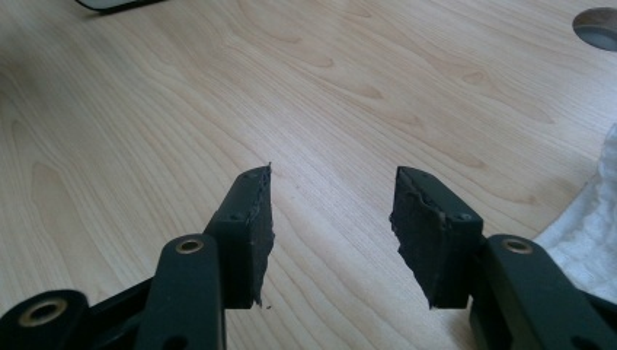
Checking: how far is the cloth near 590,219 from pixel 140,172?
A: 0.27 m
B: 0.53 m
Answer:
A: 0.27 m
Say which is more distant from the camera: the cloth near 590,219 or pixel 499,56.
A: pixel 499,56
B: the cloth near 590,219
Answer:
A: pixel 499,56
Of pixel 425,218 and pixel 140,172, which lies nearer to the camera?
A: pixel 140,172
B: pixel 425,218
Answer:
B: pixel 425,218
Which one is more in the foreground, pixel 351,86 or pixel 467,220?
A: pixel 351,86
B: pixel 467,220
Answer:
B: pixel 467,220
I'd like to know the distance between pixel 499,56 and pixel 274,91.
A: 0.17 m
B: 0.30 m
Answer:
A: 0.17 m
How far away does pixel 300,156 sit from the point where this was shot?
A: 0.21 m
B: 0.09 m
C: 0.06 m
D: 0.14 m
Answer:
A: 0.21 m
